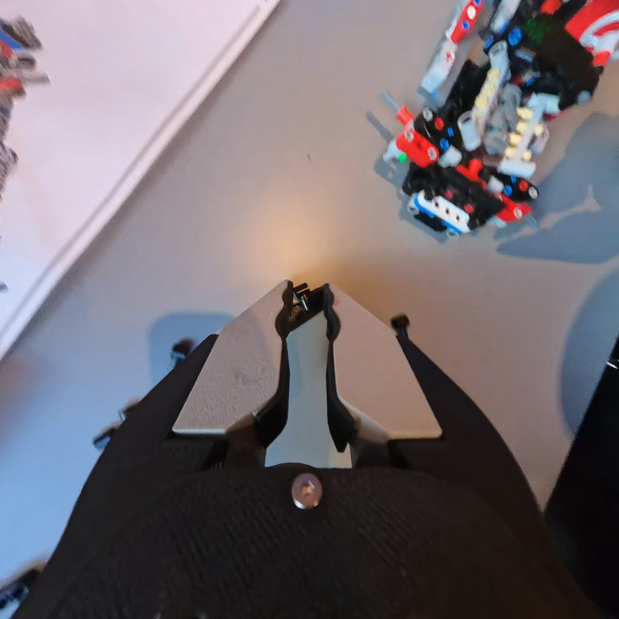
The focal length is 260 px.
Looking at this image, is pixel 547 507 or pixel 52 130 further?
pixel 547 507

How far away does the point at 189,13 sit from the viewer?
0.132 m

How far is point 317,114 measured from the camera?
0.498 ft

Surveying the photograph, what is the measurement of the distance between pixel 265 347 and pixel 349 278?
9.0 centimetres

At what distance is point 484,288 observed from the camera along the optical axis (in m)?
0.185

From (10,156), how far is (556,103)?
0.273 metres

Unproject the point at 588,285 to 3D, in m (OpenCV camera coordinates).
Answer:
(0.222, -0.019, 0.206)

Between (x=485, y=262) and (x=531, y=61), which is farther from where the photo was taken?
(x=485, y=262)

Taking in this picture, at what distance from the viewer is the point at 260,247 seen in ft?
0.491

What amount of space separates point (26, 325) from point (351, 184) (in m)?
0.187

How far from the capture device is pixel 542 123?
172 millimetres

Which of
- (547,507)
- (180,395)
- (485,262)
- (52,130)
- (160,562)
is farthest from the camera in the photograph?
(547,507)

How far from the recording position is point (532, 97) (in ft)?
0.469

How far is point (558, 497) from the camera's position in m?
0.228

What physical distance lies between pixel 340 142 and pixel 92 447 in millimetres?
219

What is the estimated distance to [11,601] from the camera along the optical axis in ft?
0.415

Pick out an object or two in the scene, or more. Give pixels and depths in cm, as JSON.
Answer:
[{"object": "small black lego pin", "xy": [301, 296], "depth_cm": 15.0}, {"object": "half-built lego car", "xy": [496, 134], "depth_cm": 14.1}]

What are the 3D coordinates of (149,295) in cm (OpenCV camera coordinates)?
(-8.5, -0.8, 13.8)
